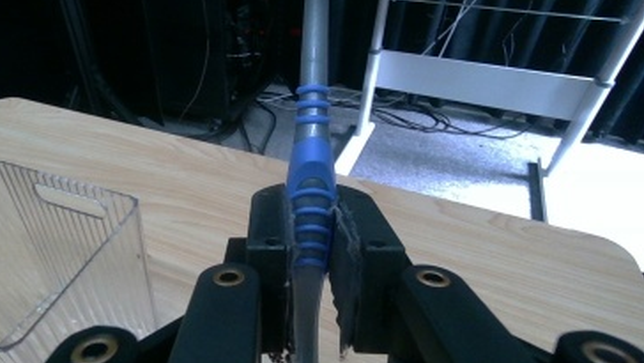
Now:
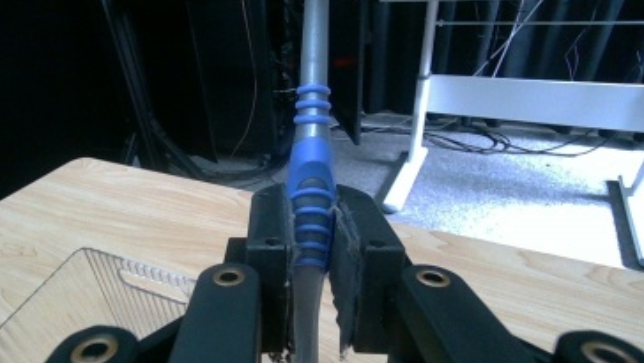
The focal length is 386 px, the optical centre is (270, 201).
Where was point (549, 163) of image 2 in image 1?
[482, 144]
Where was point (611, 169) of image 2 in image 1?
[532, 152]
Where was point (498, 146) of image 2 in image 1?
[439, 125]
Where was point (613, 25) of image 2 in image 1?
[547, 16]
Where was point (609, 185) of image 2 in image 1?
[529, 166]
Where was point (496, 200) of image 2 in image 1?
[432, 175]
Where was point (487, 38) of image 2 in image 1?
[437, 18]
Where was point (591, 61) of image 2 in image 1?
[526, 49]
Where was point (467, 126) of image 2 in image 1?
[413, 105]
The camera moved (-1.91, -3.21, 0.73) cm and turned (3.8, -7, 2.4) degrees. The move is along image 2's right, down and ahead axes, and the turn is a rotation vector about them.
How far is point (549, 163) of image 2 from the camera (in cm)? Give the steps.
In image 1: (482, 144)
Lens distortion: small
With the camera's turn undone = (482, 144) rotated by (-3.8, 7, -2.4) degrees = (544, 156)
Parallax in y = 156 - 163 = -7 px, too small to triangulate
Depth by eye ~ 157.8 cm
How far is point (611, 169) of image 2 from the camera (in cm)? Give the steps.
In image 1: (532, 152)
Lens distortion: small
With the camera's turn undone = (532, 152) rotated by (-3.8, 7, -2.4) degrees = (603, 161)
Parallax in x = 603 - 611 = -8 px, too small to triangulate
Depth by eye ~ 150.5 cm
